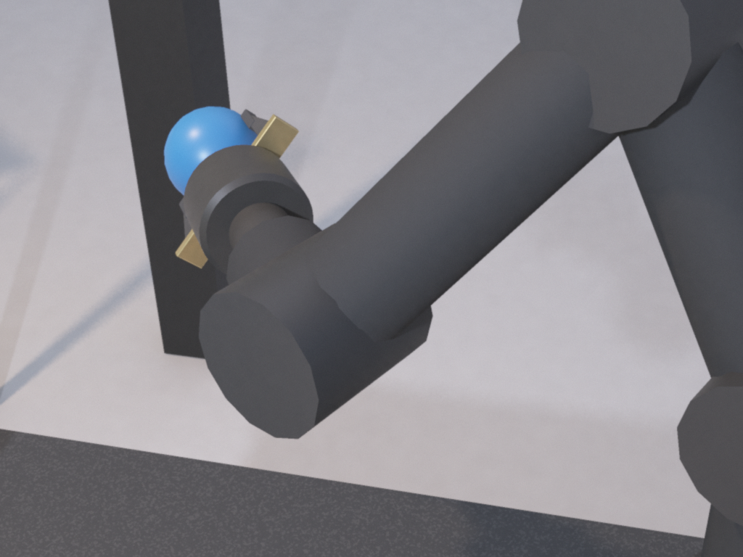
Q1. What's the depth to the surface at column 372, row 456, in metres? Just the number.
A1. 1.95

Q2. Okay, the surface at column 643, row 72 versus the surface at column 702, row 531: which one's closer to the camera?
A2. surface at column 643, row 72

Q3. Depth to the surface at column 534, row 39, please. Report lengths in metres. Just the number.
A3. 0.50

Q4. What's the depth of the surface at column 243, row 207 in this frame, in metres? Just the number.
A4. 0.67

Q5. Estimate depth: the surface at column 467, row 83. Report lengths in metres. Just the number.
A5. 3.47

